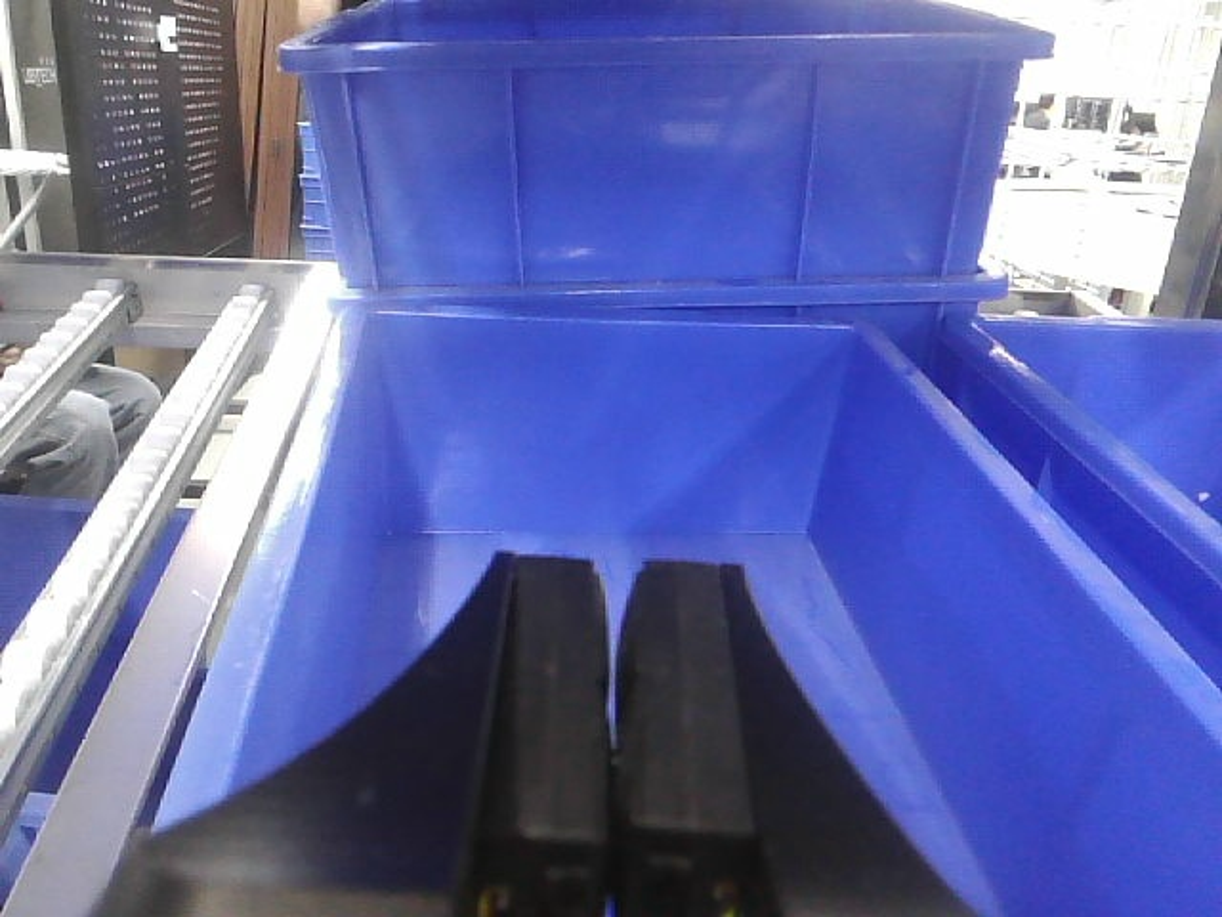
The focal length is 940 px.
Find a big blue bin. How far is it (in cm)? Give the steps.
Pixel: (524, 144)
Edges: (317, 144), (1001, 144)
Apparent span = 1001 - 317 = 684 px
Real span ≈ 42.4 cm
Distance = focal length × real span / apparent span = 940 × 42.4 / 684 = 58.3 cm
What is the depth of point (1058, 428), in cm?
51.9
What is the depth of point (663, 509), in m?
0.657
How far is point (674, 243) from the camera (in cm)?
62.0
